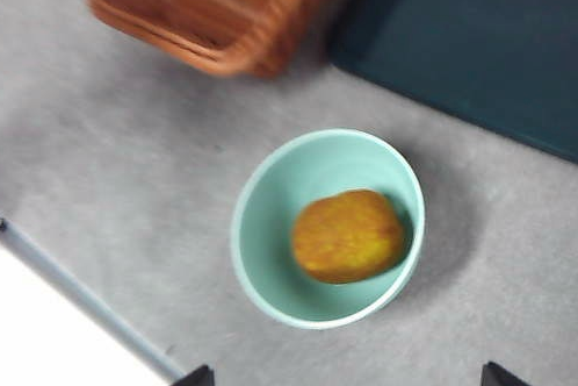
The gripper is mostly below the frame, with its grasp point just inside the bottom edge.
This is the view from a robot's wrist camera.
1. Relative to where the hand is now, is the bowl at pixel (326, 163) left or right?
left
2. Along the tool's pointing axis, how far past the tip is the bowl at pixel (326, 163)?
23.6 centimeters
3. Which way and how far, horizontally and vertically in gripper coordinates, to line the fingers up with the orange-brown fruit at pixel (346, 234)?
left: 0.1 centimeters and down: 2.9 centimeters
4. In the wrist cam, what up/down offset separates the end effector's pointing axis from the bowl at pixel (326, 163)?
up: 0.5 centimeters
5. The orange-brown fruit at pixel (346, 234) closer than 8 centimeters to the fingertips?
nope
